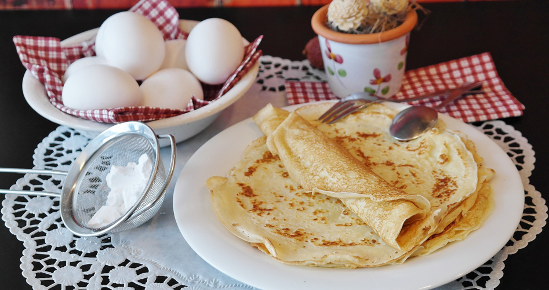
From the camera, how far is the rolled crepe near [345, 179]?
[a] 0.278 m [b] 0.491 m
[b] 0.491 m
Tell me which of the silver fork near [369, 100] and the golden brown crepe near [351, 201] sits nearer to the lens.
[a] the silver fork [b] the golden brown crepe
[b] the golden brown crepe
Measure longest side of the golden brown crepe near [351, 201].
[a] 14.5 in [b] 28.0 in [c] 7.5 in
[c] 7.5 in
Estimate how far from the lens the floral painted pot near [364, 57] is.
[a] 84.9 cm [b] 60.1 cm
[b] 60.1 cm
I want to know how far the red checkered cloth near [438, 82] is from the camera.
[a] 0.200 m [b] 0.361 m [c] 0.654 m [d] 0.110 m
[c] 0.654 m
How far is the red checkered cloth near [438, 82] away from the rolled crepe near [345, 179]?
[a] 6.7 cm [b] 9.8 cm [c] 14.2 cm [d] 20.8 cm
[d] 20.8 cm
